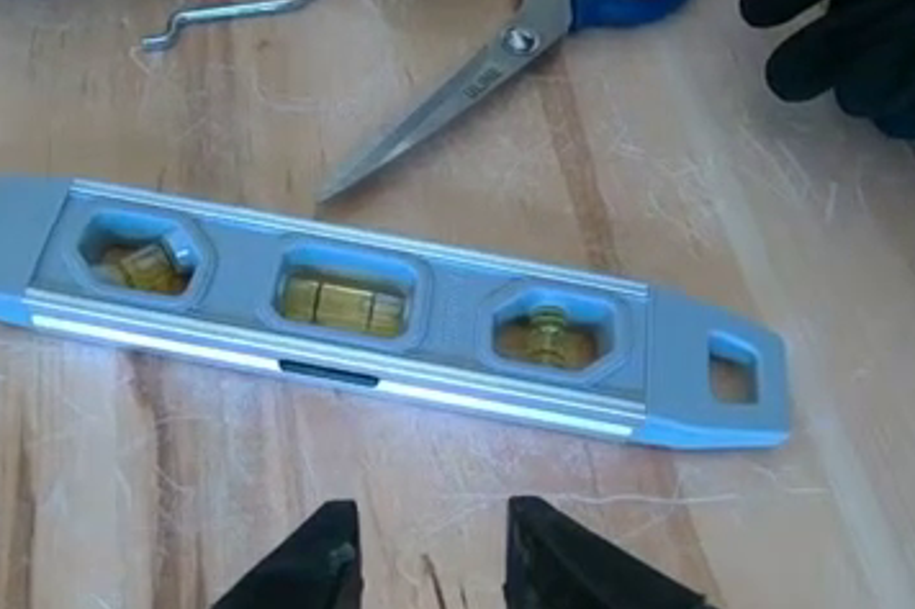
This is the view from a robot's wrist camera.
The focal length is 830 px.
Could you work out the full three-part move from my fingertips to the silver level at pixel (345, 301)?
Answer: left by 0.013 m, up by 0.002 m, forward by 0.112 m
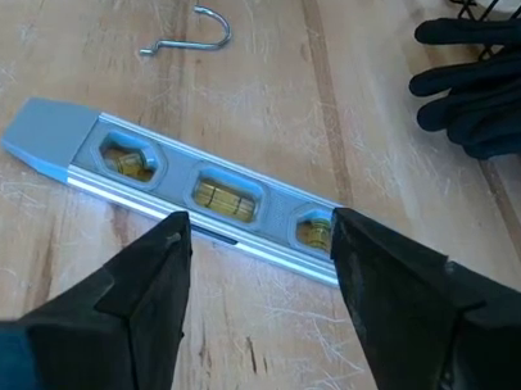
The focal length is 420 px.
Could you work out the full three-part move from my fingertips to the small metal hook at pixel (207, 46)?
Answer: left by 0.020 m, up by 0.027 m, forward by 0.199 m
